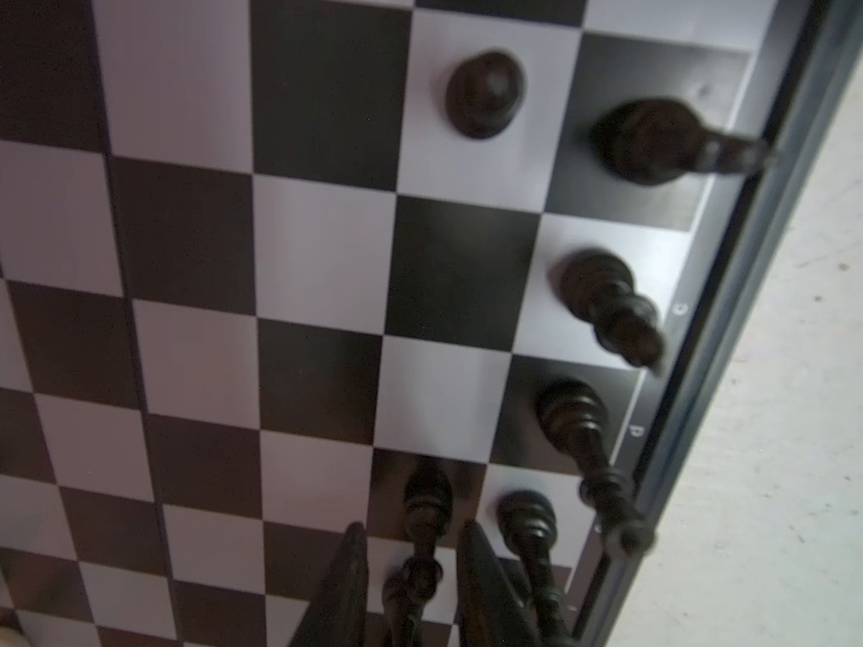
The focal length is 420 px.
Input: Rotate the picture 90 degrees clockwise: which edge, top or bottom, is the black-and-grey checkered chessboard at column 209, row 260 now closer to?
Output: top
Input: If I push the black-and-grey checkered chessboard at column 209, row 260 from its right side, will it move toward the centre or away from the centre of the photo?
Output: away from the centre
